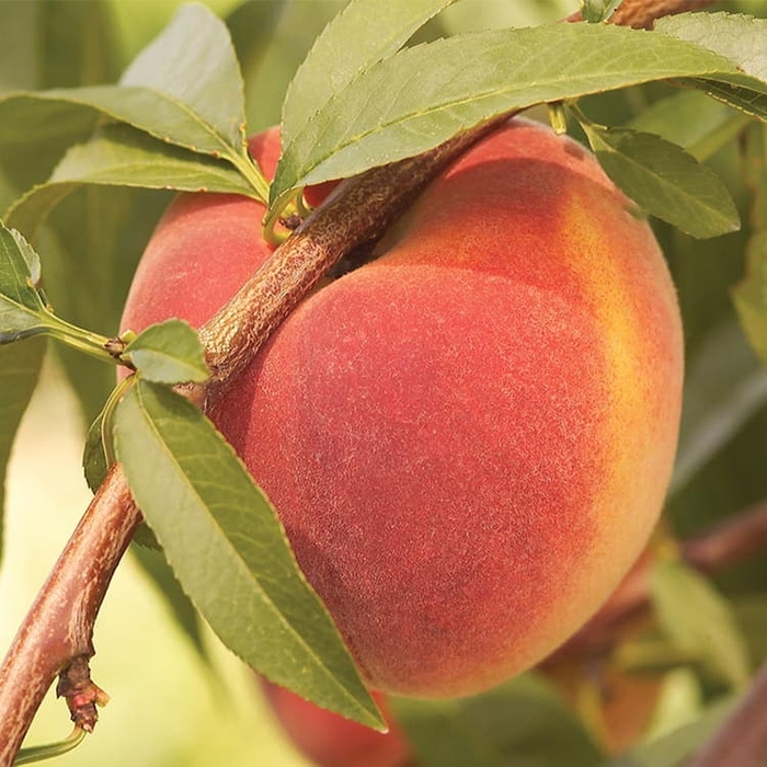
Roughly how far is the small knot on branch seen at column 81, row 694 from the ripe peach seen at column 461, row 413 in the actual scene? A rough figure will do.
62mm
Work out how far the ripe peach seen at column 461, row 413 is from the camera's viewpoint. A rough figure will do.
252mm
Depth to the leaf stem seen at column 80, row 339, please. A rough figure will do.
249mm
